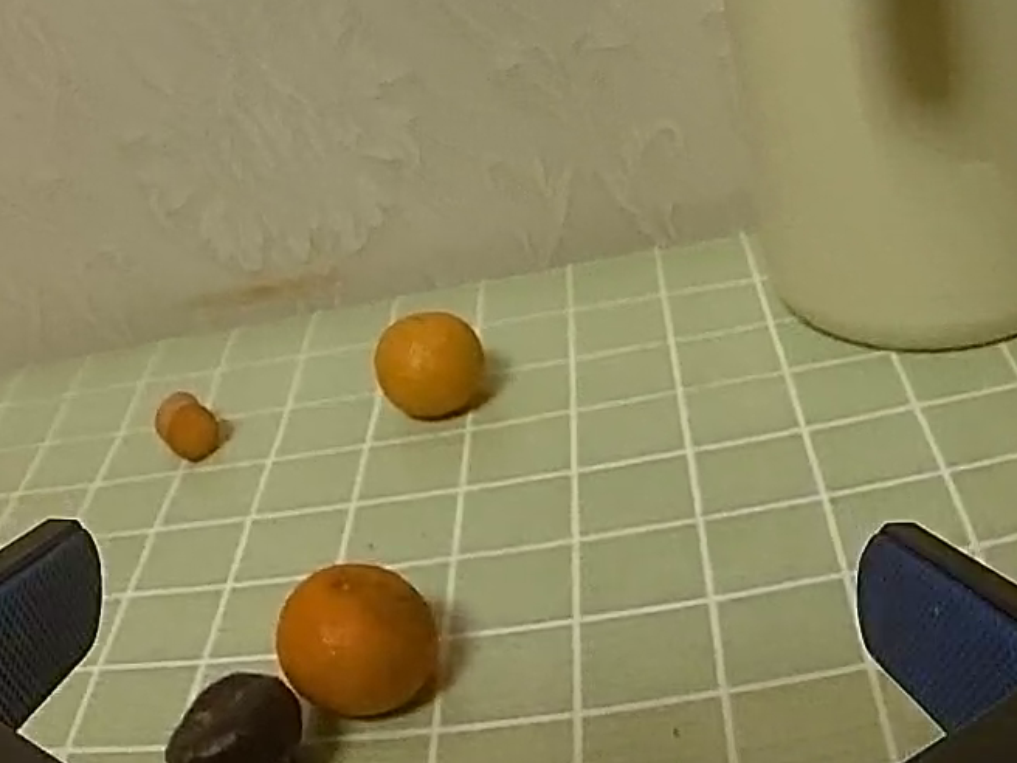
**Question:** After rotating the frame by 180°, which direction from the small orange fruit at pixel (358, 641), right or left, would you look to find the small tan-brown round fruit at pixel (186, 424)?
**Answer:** right

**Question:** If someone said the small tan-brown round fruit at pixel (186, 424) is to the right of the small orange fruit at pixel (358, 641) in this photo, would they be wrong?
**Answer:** yes

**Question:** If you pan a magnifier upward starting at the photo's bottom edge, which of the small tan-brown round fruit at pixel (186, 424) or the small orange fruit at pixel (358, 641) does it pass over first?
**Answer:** the small orange fruit

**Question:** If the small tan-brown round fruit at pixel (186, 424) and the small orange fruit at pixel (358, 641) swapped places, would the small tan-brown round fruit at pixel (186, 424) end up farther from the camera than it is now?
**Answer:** no

